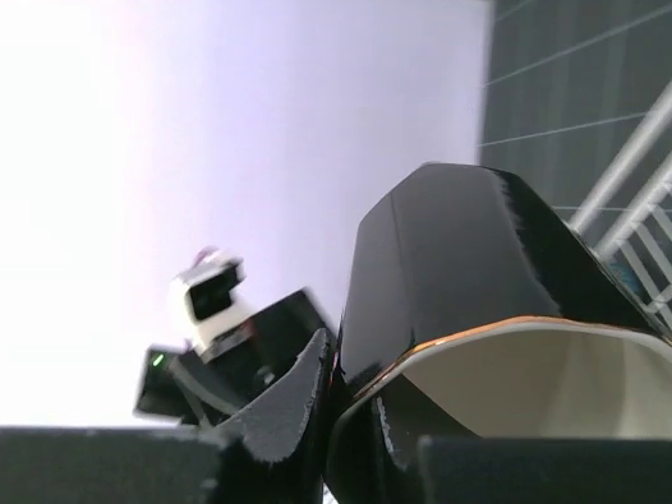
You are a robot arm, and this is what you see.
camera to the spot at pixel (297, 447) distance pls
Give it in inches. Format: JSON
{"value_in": 2.5}
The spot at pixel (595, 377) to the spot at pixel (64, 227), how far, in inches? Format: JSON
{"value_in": 34.5}
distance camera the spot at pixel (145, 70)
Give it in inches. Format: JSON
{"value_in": 32.8}
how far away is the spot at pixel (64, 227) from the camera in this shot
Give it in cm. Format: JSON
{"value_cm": 83.4}
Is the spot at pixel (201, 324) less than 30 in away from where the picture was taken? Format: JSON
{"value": true}
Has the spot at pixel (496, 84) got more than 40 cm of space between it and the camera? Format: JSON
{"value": true}
